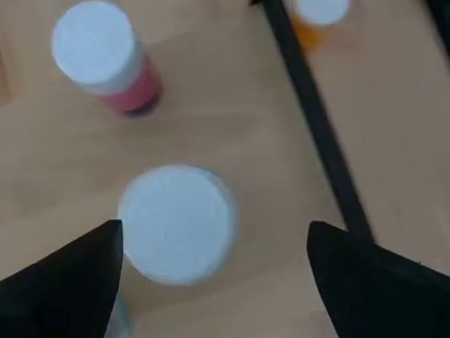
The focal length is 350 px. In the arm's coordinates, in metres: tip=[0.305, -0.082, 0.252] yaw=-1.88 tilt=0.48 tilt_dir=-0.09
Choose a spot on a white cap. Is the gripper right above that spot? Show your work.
White cap: pixel (178, 221)
Spot straight below the gripper: (223, 237)
Gap right in the image ≈ -0.017 m
Gap up in the image ≈ 0.006 m
Image right, in the arm's axes = (cos(yaw), sin(yaw)) = (cos(-1.88), sin(-1.88)) = (-0.304, -0.953)
Image up, in the arm's axes = (-sin(yaw), cos(yaw)) = (0.953, -0.304)
Move = gap right · image right + gap up · image up = -0.017 · (-0.304, -0.953) + 0.006 · (0.953, -0.304) = (0.011, 0.014) m
Goal = tip + move = (0.305, -0.082) + (0.011, 0.014) = (0.316, -0.068) m
Length of the move = √(0.011² + 0.014²) = 0.018 m
Lined up (within 0.02 m)? 0.018 < 0.02, so yes
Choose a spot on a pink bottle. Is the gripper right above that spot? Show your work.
Pink bottle: pixel (106, 55)
Spot straight below the gripper: (223, 237)
Gap right in the image ≈ -0.051 m
Gap up in the image ≈ 0.080 m
Image right, in the arm's axes = (cos(yaw), sin(yaw)) = (cos(-1.88), sin(-1.88)) = (-0.304, -0.953)
Image up, in the arm's axes = (-sin(yaw), cos(yaw)) = (0.953, -0.304)
Move = gap right · image right + gap up · image up = -0.051 · (-0.304, -0.953) + 0.080 · (0.953, -0.304) = (0.092, 0.024) m
Goal = tip + move = (0.305, -0.082) + (0.092, 0.024) = (0.397, -0.058) m
Length of the move = √(0.092² + 0.024²) = 0.095 m
Lined up (within 0.02 m)? 0.095 ≥ 0.02, so no
